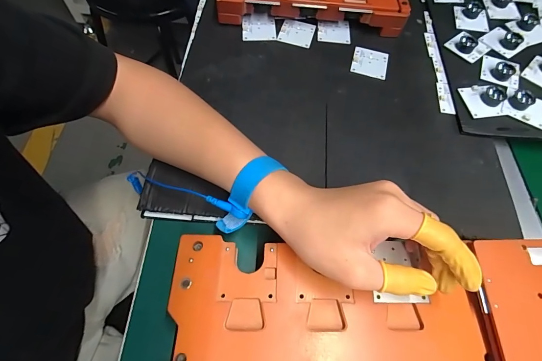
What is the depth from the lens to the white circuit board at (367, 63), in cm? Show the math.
Edge pixels: (352, 59), (387, 67)
Physical span across the line of sight ≈ 4.7 cm
Span in the image = √((387 − 352)² + (67 − 59)²) = 36 px
Focal length ≈ 310 px
Distance = focal length × physical span / span in the image = 310 × 4.7 / 36 = 40.5 cm
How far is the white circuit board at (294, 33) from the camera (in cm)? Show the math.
Edge pixels: (279, 30), (312, 38)
Physical span across the line of sight ≈ 4.6 cm
Span in the image = √((312 − 279)² + (38 − 30)²) = 34 px
Distance = focal length × physical span / span in the image = 310 × 4.6 / 34 = 41.9 cm
